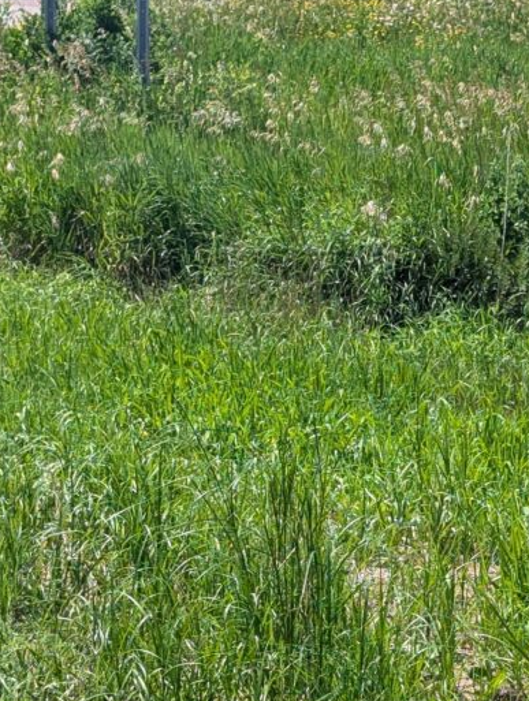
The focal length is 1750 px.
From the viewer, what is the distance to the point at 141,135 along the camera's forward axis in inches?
413

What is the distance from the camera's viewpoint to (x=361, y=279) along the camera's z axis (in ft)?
28.5

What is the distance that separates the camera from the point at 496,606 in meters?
4.58

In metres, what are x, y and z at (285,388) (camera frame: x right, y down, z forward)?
(0.08, 0.15, 6.73)

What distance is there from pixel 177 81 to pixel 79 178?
11.6 ft

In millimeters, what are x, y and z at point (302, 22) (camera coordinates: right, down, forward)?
(408, -3522, 18861)

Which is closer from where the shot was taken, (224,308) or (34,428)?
(34,428)

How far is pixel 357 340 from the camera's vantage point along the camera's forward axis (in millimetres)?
7689

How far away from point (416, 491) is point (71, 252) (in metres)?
4.46

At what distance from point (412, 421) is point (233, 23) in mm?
12463

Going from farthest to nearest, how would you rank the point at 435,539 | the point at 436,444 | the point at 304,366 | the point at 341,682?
1. the point at 304,366
2. the point at 436,444
3. the point at 435,539
4. the point at 341,682

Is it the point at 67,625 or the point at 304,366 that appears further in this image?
the point at 304,366

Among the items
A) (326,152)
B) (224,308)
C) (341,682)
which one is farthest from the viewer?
(326,152)

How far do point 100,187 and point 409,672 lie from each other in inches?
224

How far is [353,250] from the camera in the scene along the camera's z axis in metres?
8.72

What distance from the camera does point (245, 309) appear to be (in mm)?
8486

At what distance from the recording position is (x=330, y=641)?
4.26 m

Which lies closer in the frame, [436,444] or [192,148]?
[436,444]

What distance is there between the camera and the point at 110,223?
30.5ft

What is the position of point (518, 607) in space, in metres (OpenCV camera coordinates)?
(0.66, 0.66, 4.53)

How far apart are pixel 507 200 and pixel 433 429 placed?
9.84 ft

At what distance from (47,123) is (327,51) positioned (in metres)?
5.79

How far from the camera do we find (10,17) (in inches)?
725
